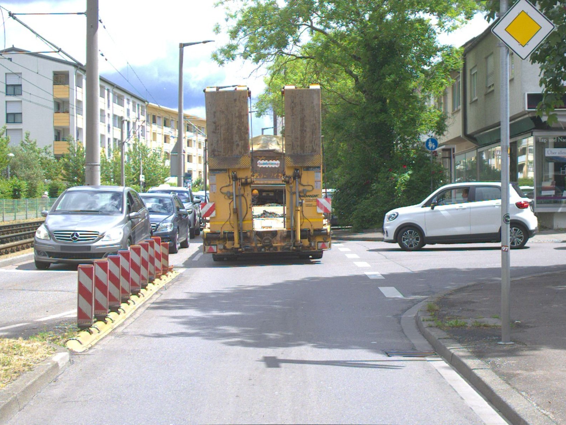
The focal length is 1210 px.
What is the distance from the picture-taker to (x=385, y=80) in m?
40.1

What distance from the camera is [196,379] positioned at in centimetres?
945

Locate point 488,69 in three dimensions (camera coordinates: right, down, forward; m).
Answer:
(7.29, -5.04, 42.90)

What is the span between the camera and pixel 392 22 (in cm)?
3744

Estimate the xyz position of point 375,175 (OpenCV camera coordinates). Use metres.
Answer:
(3.21, -1.28, 41.83)

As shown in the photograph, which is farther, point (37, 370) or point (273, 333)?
point (273, 333)

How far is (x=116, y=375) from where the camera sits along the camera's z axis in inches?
382

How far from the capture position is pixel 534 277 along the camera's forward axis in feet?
64.6

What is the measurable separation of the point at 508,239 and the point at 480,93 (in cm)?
1833

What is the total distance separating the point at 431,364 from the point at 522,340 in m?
1.19

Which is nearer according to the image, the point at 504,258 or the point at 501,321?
the point at 501,321

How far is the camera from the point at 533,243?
27533 mm

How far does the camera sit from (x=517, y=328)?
41.0 ft

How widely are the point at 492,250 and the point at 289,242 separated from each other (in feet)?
20.0

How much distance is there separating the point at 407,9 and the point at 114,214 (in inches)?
650

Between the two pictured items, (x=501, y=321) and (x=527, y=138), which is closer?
(x=501, y=321)

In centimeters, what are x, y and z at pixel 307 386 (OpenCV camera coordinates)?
(19, 133, 932)

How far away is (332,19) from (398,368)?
32.7 meters

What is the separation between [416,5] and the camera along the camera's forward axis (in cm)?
3620

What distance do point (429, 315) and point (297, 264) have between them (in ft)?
34.8

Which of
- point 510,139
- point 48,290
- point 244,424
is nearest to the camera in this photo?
point 244,424

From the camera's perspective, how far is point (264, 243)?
23.6m

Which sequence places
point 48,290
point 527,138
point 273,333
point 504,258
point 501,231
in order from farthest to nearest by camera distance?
point 527,138 > point 501,231 > point 504,258 > point 48,290 > point 273,333
